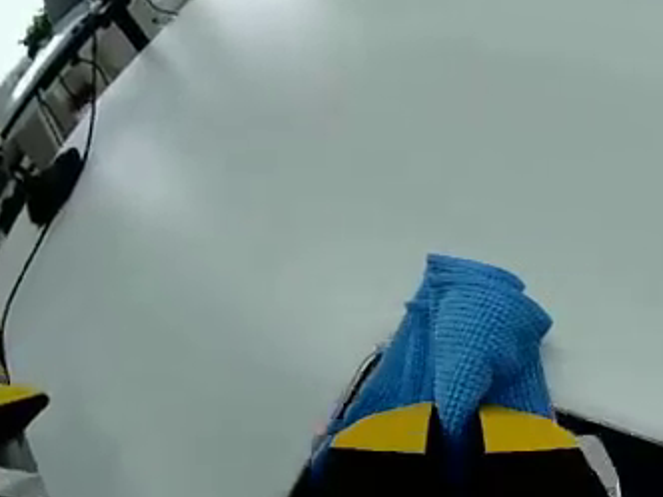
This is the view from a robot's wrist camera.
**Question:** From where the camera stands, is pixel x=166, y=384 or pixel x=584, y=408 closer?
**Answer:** pixel x=584, y=408

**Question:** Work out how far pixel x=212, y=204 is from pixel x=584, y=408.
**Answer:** 22.3 cm

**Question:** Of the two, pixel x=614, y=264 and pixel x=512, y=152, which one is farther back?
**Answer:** pixel x=512, y=152

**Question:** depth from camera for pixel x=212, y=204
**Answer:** 25.2 cm

